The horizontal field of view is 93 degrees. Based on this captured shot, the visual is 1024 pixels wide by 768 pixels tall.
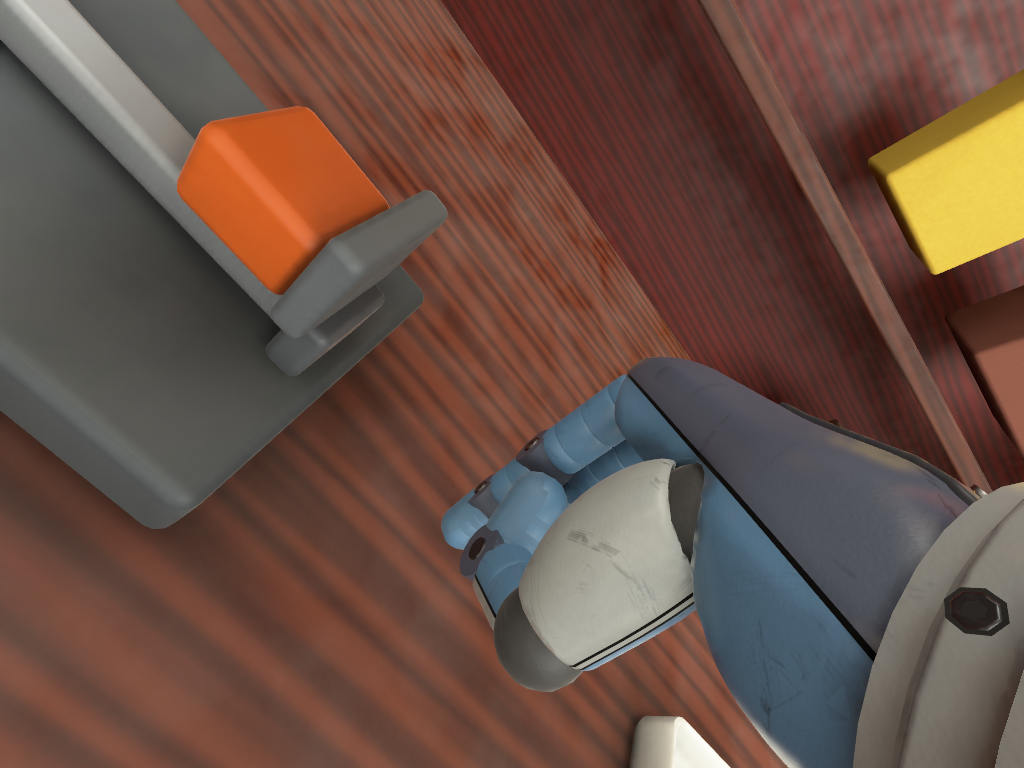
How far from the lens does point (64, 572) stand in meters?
0.124

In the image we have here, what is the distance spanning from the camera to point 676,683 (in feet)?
0.963

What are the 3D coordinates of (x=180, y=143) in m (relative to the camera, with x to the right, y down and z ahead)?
(-0.088, -0.064, 0.128)

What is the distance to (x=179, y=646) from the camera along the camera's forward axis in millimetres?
135

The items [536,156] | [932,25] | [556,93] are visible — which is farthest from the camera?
[556,93]

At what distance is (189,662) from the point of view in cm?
13.5

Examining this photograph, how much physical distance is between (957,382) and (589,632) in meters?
1.546

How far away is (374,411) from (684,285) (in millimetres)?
1217

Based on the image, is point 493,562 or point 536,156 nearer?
point 493,562

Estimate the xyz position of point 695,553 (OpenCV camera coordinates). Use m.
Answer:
(0.027, 0.025, 0.071)

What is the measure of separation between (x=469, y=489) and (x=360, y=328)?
0.337 ft

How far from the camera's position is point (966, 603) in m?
0.040

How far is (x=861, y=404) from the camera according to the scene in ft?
4.255

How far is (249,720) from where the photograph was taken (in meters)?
0.139

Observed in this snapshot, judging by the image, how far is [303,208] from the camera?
0.110 meters

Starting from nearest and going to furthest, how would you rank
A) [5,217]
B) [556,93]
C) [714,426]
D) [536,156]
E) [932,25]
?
[714,426]
[5,217]
[536,156]
[932,25]
[556,93]

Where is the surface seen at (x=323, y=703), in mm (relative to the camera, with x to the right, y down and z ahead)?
(-60, 102, 155)

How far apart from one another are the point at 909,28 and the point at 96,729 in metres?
1.339

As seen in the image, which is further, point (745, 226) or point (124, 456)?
point (745, 226)

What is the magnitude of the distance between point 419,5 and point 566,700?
507 mm

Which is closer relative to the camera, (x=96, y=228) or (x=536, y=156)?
(x=96, y=228)

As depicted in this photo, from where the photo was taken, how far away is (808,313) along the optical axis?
121.3cm

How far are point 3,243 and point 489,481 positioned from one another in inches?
4.96
